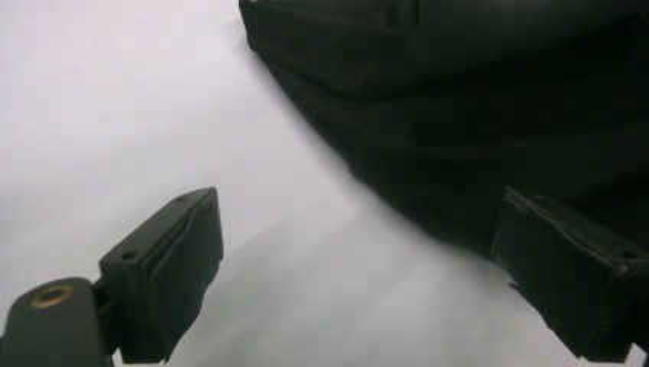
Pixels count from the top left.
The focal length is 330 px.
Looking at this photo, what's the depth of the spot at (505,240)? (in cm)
around 8.9 centimeters
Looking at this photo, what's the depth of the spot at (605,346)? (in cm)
around 6.5 centimeters
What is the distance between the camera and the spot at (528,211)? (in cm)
around 8.2 centimeters
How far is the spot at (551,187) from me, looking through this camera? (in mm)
around 124 millimeters
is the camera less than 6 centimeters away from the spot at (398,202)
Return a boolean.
false
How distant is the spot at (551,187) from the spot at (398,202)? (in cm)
around 5.9 centimeters
